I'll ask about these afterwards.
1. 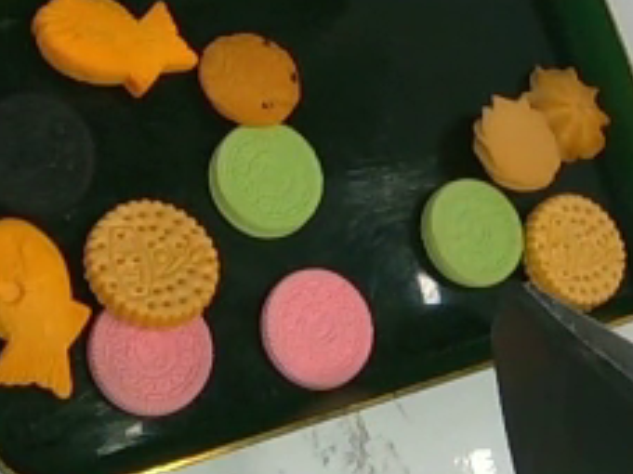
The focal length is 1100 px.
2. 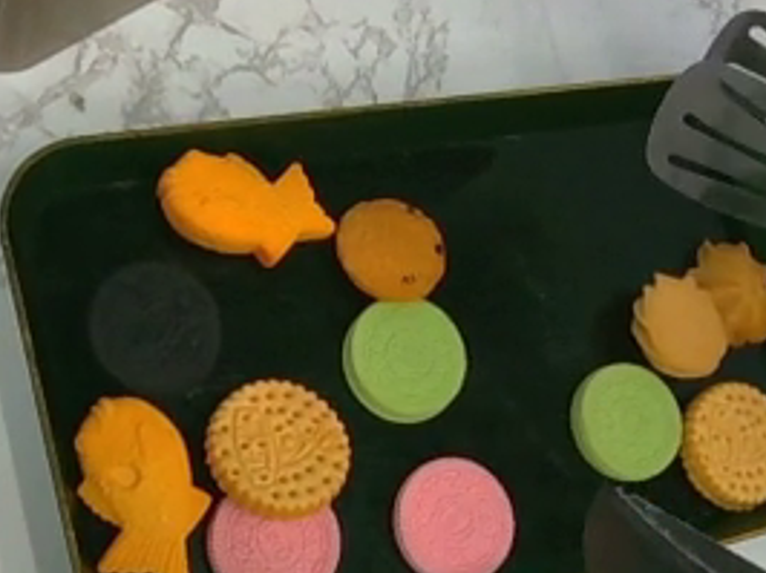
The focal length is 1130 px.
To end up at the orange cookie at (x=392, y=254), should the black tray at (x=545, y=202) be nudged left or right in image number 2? left
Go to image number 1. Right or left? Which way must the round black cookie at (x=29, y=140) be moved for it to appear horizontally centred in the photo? right
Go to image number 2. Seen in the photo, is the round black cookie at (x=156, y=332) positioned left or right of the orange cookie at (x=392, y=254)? left
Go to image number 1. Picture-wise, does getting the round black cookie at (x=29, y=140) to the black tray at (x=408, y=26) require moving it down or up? up
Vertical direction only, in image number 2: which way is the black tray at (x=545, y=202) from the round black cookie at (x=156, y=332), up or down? up
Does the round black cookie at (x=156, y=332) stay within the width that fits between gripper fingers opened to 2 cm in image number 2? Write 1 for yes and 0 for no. 0
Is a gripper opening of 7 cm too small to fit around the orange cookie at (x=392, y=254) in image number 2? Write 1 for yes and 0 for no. 0
